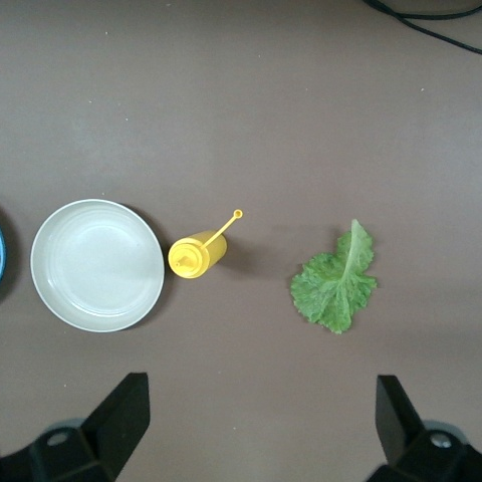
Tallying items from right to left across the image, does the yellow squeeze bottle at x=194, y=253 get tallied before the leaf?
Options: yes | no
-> no
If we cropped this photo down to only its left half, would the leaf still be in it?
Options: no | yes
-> no
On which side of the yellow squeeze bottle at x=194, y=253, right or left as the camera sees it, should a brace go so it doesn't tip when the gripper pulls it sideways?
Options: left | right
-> right
